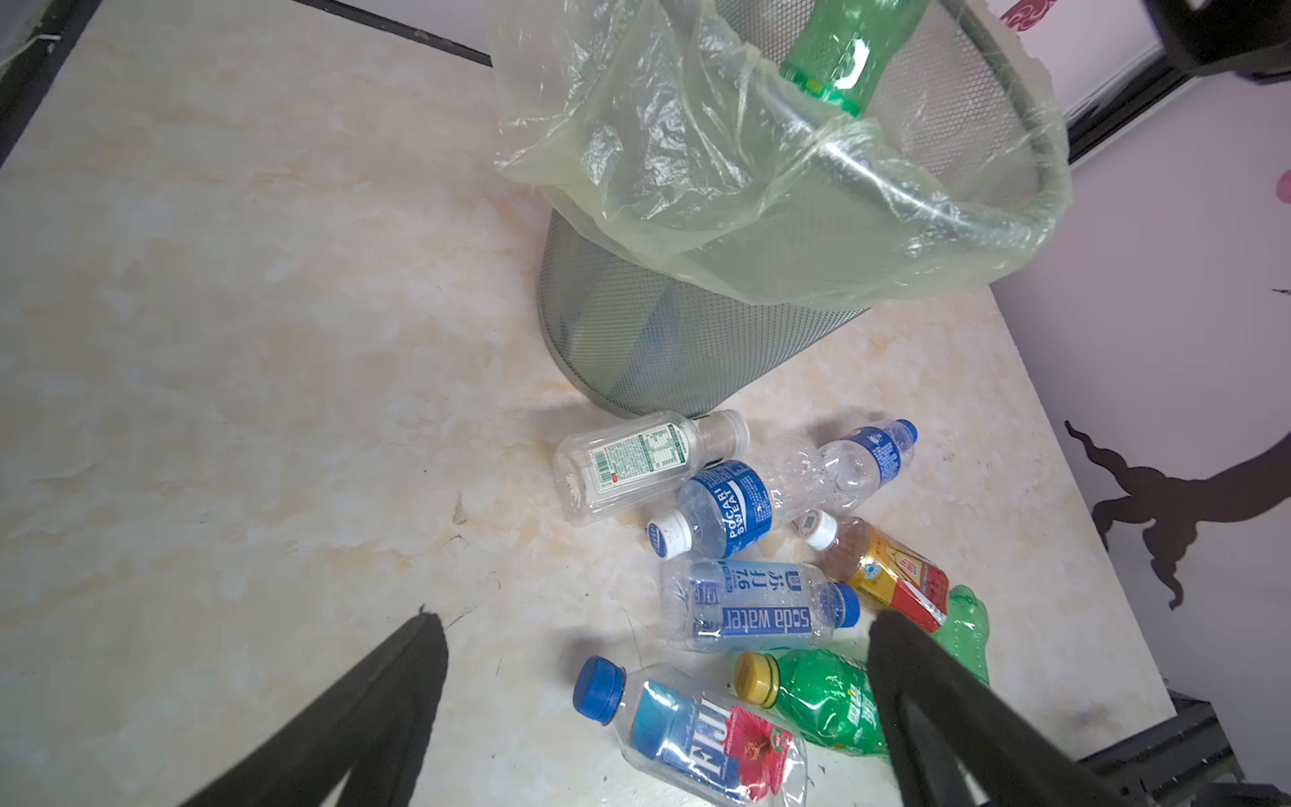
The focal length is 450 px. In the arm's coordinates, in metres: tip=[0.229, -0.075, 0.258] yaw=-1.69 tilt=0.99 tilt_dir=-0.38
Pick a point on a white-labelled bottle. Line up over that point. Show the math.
White-labelled bottle: pixel (634, 460)
Going straight down, the gripper lands at: (514, 638)
Offset right in the picture: about 0.063 m
Offset up in the picture: about 0.104 m
Picture right, in the arm's axes = (cos(yaw), sin(yaw)) = (cos(-1.69), sin(-1.69)) = (-0.119, -0.993)
Picture up, in the arm's axes = (-sin(yaw), cos(yaw)) = (0.993, -0.119)
Move = offset right * picture right + offset up * picture up = 0.063 * (-0.119, -0.993) + 0.104 * (0.993, -0.119) = (0.096, -0.075) m
Target = tip + move = (0.229, -0.075) + (0.096, -0.075) = (0.325, -0.150) m
Distance to move = sqrt(0.096^2 + (-0.075)^2) = 0.122 m
Already lined up (within 0.02 m)? 0.122 >= 0.02, so no
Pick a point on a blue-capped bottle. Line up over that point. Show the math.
Blue-capped bottle: pixel (746, 497)
Going straight down, the gripper lands at: (514, 638)
Offset right in the picture: about 0.152 m
Offset up in the picture: about 0.087 m
Picture right, in the arm's axes = (cos(yaw), sin(yaw)) = (cos(-1.69), sin(-1.69)) = (-0.119, -0.993)
Picture up, in the arm's axes = (-sin(yaw), cos(yaw)) = (0.993, -0.119)
Move = offset right * picture right + offset up * picture up = 0.152 * (-0.119, -0.993) + 0.087 * (0.993, -0.119) = (0.068, -0.161) m
Target = tip + move = (0.229, -0.075) + (0.068, -0.161) = (0.297, -0.236) m
Distance to move = sqrt(0.068^2 + (-0.161)^2) = 0.175 m
Already lined up (within 0.02 m)? 0.175 >= 0.02, so no
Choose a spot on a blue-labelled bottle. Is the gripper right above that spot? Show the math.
Blue-labelled bottle: pixel (737, 606)
Going straight down, the gripper lands at: (514, 638)
Offset right in the picture: about 0.141 m
Offset up in the picture: about 0.016 m
Picture right, in the arm's axes = (cos(yaw), sin(yaw)) = (cos(-1.69), sin(-1.69)) = (-0.119, -0.993)
Picture up, in the arm's axes = (-sin(yaw), cos(yaw)) = (0.993, -0.119)
Move = offset right * picture right + offset up * picture up = 0.141 * (-0.119, -0.993) + 0.016 * (0.993, -0.119) = (-0.001, -0.142) m
Target = tip + move = (0.229, -0.075) + (-0.001, -0.142) = (0.228, -0.217) m
Distance to move = sqrt((-0.001)^2 + (-0.142)^2) = 0.142 m
Lined up (within 0.02 m)? 0.142 >= 0.02, so no
